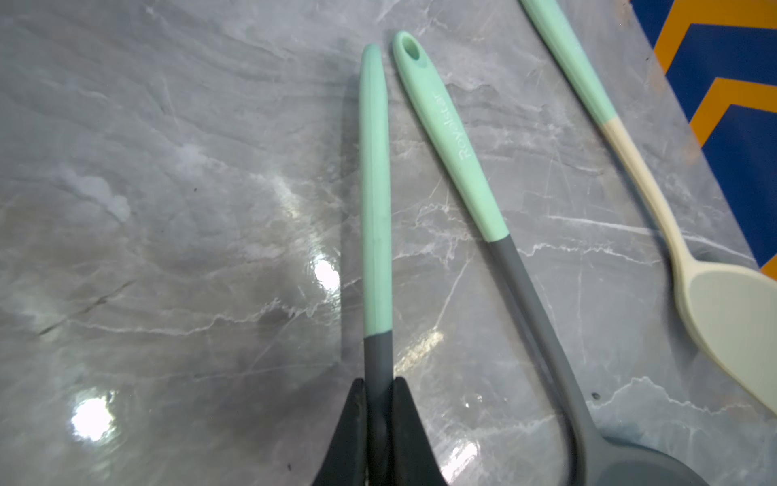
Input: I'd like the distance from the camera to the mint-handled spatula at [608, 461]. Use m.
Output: 0.14
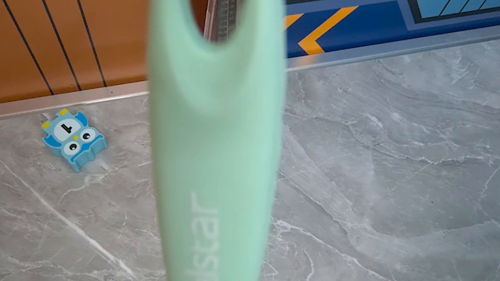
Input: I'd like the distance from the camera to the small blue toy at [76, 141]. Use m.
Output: 0.38
